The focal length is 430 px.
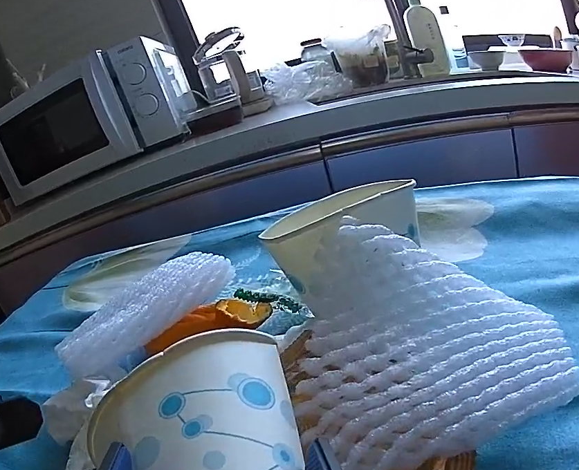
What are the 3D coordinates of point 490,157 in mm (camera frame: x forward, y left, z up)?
(661, -340, 148)

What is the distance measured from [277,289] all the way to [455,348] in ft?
0.436

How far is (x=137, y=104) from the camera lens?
0.819m

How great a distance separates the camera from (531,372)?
0.122 meters

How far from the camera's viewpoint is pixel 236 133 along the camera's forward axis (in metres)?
0.666

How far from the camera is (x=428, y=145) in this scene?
25.90 inches

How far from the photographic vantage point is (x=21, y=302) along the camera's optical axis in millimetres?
744

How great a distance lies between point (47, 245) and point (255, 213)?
39.0 centimetres

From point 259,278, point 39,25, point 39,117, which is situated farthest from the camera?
point 39,25

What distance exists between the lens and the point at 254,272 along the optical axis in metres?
0.345

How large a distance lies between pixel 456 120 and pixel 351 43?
507 millimetres

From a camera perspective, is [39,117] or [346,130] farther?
[39,117]

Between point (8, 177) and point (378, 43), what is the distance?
3.153ft

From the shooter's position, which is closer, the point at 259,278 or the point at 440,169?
the point at 259,278

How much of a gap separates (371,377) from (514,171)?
2.187ft

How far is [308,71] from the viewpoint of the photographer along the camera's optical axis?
1.050 m

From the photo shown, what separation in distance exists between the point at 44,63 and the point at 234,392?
1234mm

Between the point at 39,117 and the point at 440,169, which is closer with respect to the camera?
the point at 440,169

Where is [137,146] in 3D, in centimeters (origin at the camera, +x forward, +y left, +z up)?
(83.1, 30.2, 19.6)

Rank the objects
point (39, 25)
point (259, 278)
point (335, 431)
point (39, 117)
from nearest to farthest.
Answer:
point (335, 431) < point (259, 278) < point (39, 117) < point (39, 25)

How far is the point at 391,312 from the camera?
156 millimetres

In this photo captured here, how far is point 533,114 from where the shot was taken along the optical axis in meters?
0.637

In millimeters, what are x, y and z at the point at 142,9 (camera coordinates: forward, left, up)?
(1070, 376, 687)
